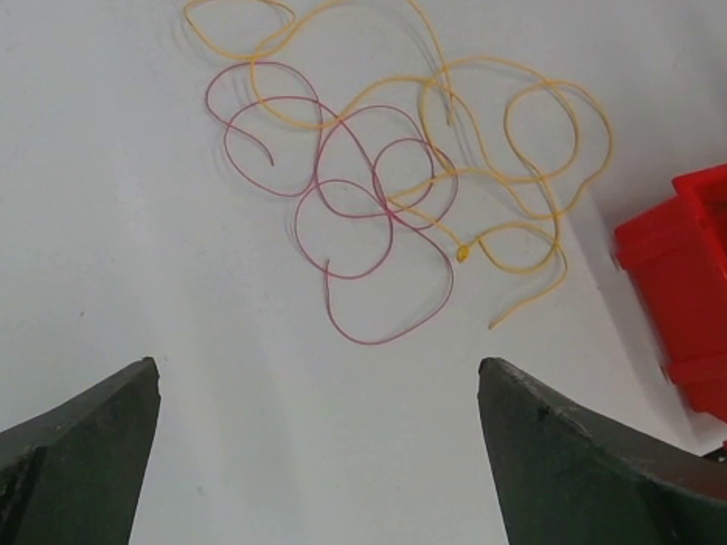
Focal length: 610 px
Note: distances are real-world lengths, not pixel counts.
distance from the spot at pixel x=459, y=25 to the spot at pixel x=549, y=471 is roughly 18.0 in
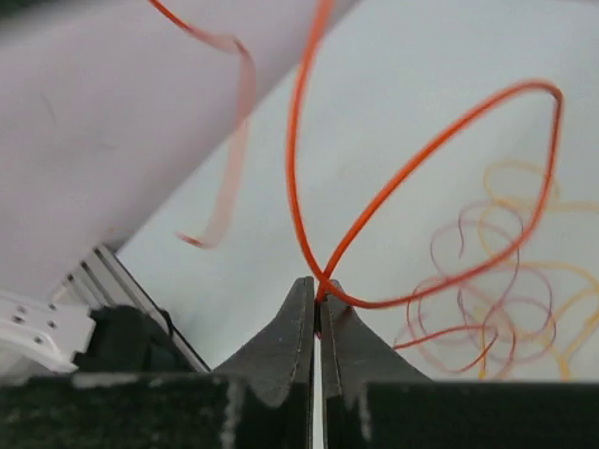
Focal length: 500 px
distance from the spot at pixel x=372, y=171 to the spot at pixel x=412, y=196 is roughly 2.9 in
